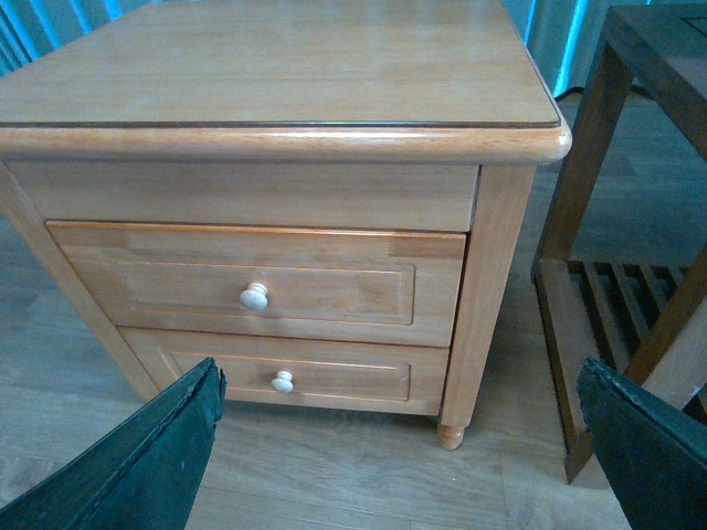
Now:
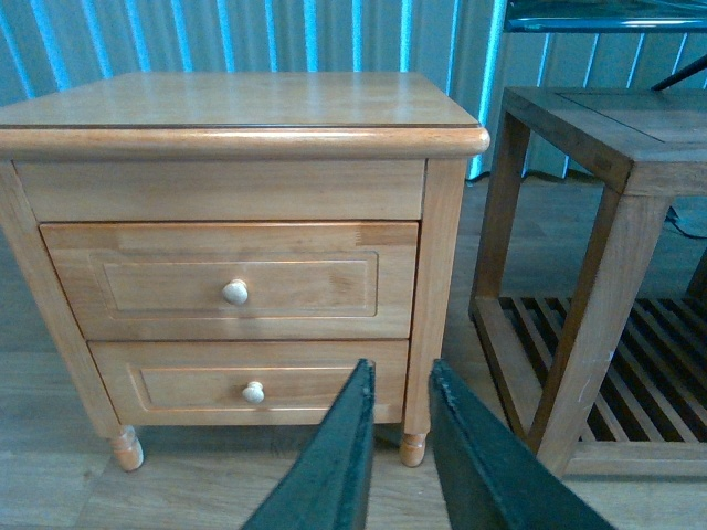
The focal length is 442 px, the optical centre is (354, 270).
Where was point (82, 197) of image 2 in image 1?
[81, 196]
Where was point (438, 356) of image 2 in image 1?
[482, 364]
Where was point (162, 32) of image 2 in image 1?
out of view
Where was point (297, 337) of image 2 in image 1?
[325, 338]
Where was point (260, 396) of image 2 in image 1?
[289, 387]
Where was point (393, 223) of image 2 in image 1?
[435, 235]
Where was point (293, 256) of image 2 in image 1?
[316, 264]
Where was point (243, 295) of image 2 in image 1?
[262, 302]
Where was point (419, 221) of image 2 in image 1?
[467, 233]
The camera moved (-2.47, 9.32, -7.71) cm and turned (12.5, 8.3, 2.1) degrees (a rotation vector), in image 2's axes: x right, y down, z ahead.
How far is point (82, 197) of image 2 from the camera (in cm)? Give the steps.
Same point in image 1: (81, 196)
Lens distortion: small
Corrected for the turn = (81, 196) rotated by (-12.5, -8.3, -2.1) degrees = (-14, 303)
Parallax in y = 303 − 197 = 106 px
Pixels from centre = 303 − 270 = 33 px
Depth = (focal length × move down − pixels from centre × move ahead) ÷ parallax = (442 × 9.32 − 33 × (-7.71)) ÷ 106 = (4119.44 − (-254.43)) ÷ 106 = 4373.87 ÷ 106 = 41.3 cm
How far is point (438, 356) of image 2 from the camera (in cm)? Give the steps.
Same point in image 1: (482, 364)
Lens distortion: small
Corrected for the turn = (482, 364) rotated by (-12.5, -8.3, -2.1) degrees = (427, 463)
Parallax in y = 463 − 356 = 107 px
Pixels from centre = 463 − 270 = 193 px
Depth = (focal length × move down − pixels from centre × move ahead) ÷ parallax = (442 × 9.32 − 193 × (-7.71)) ÷ 107 = (4119.44 − (-1488.03)) ÷ 107 = 5607.47 ÷ 107 = 52.4 cm
